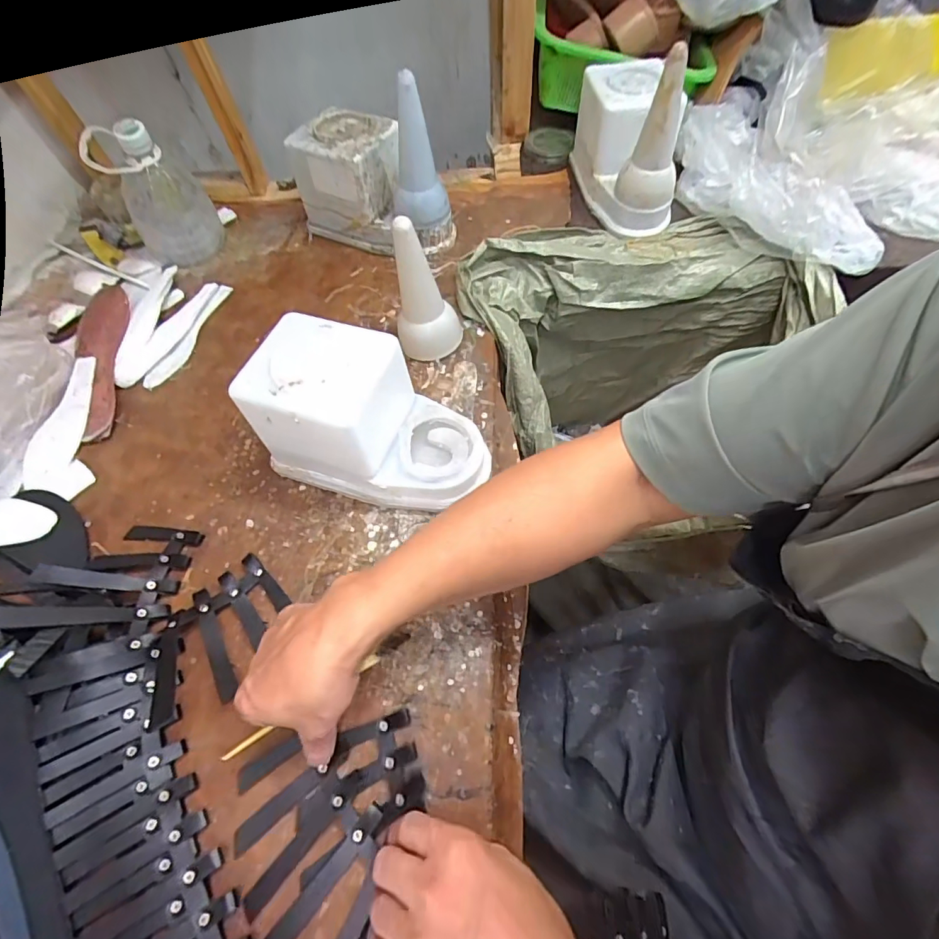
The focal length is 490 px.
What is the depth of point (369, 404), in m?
0.380
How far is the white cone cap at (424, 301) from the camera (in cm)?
49.5
